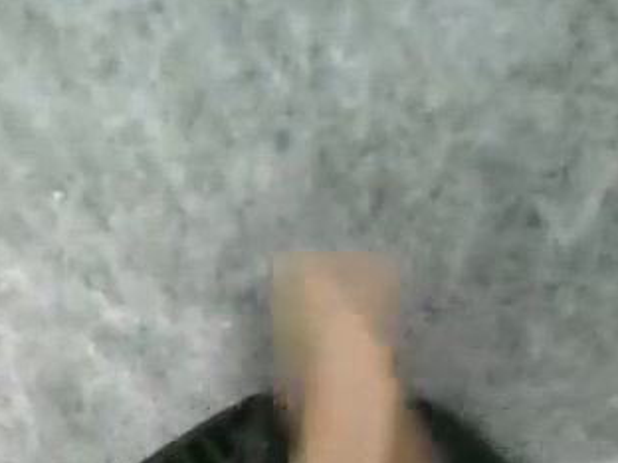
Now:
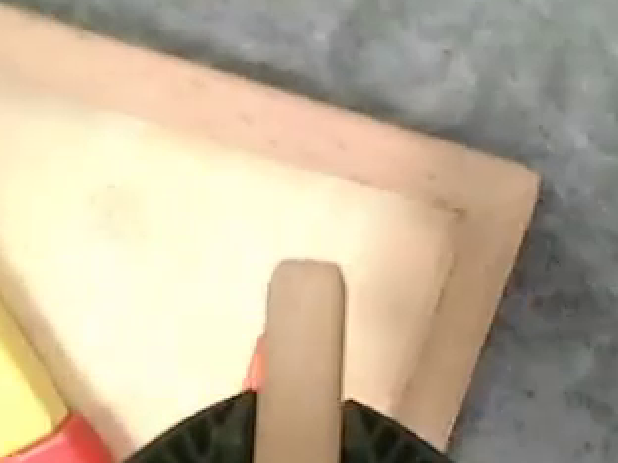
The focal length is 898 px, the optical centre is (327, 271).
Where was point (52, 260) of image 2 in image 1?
out of view
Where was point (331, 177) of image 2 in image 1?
out of view
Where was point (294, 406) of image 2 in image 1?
moved
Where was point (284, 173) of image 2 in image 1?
out of view
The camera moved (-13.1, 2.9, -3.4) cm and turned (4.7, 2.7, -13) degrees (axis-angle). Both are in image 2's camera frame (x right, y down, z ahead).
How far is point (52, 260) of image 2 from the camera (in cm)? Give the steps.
In image 1: out of view, so can't triangulate
Depth ≈ 15.1 cm
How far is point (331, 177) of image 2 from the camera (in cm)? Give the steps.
In image 1: out of view, so can't triangulate
Depth ≈ 14.7 cm
